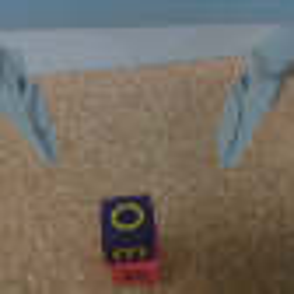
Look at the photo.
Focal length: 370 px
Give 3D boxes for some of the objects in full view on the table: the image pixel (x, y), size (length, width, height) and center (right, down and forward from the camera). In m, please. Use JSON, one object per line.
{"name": "red letter block", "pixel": [141, 271], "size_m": [0.037, 0.009, 0.038], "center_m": [-0.008, 0.092, 0.270]}

